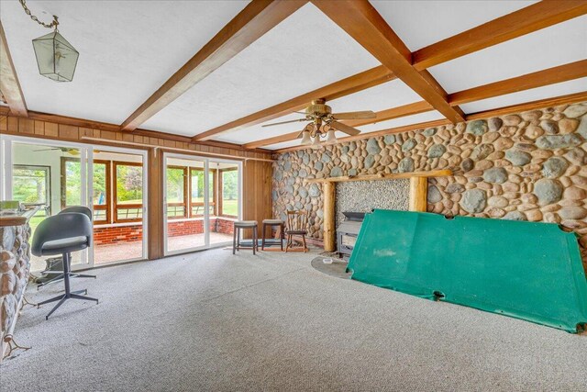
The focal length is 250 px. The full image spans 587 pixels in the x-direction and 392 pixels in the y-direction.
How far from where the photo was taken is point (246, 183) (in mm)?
6020

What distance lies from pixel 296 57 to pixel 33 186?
4.19 m

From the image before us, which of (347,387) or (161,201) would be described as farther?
(161,201)

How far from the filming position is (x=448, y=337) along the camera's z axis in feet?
7.13

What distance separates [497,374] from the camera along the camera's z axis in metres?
1.74

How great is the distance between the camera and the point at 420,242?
3549 mm

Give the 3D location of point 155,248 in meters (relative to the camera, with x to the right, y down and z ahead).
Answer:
(-2.56, 0.97, 4.58)

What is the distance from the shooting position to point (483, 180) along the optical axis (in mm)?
3426

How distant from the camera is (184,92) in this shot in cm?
254

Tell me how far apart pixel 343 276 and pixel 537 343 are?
2.05m

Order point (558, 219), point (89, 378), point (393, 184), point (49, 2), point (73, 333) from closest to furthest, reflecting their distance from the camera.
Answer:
point (49, 2)
point (89, 378)
point (73, 333)
point (558, 219)
point (393, 184)

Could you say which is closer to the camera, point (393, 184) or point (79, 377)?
point (79, 377)

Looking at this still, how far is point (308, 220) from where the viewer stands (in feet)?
18.7

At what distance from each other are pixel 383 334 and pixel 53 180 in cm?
491

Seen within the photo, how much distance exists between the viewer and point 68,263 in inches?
113

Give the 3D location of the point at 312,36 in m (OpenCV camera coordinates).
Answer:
(0.13, -1.11, 1.72)

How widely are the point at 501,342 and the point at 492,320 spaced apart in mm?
432

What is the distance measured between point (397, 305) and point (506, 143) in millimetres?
2550

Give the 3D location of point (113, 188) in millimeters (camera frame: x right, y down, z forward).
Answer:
(-4268, -174, 5848)

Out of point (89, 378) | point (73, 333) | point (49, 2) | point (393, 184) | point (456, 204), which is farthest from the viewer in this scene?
point (393, 184)

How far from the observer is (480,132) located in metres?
3.44

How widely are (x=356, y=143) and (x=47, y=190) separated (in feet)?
16.8
